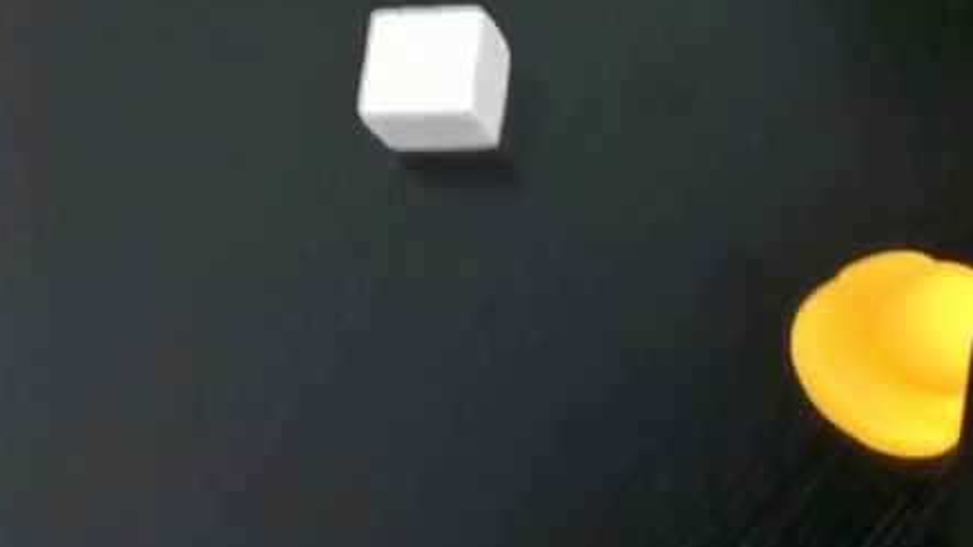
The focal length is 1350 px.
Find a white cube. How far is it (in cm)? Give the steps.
Location: (438, 61)
Edge pixels: (362, 79), (507, 79)
Size in pixels = 507 - 362 = 145 px
True size ≈ 4.3 cm
Depth = focal length · true size / size in pixels = 1350 · 4.3 / 145 = 40.0 cm
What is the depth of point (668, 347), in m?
0.358
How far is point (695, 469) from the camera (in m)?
0.341
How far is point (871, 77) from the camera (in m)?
0.377
